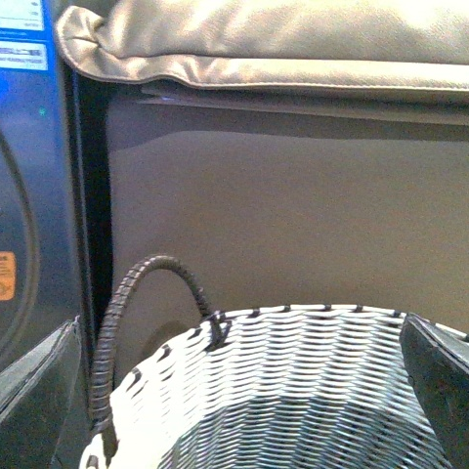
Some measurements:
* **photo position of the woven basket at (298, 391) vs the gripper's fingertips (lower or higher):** lower
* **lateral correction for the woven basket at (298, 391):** right
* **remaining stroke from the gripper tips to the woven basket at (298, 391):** 21.1 cm
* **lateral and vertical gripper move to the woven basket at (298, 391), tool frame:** 10.1 cm right, 29.1 cm down
